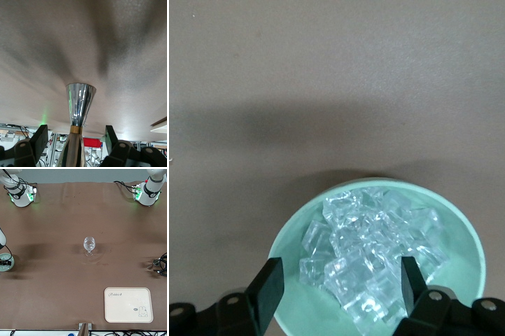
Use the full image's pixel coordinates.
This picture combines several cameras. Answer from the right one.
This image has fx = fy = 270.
### What's the depth to the pale green bowl @ x=463, y=231, in centimetres? Number only.
16.0

### Find which of the spot at x=275, y=315 and the spot at x=265, y=278 lies farther from the camera.
spot at x=275, y=315

### How far off is the spot at x=223, y=45 from whoever took this picture, in centimetres? Number only.
18.5

### What's the camera depth reading for the spot at x=298, y=76, in centimetres? Number only.
18.8

